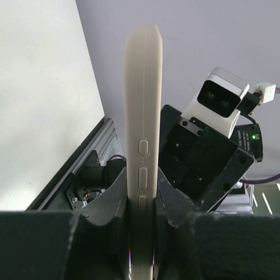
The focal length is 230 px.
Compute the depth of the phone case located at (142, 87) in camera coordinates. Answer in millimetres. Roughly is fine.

78

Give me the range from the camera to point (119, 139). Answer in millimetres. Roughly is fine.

920

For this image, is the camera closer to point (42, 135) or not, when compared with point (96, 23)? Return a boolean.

true

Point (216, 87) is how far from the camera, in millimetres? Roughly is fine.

232

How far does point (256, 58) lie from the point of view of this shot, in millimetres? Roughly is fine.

684

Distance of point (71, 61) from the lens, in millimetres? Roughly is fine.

616

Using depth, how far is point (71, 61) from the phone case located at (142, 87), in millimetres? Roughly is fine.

600

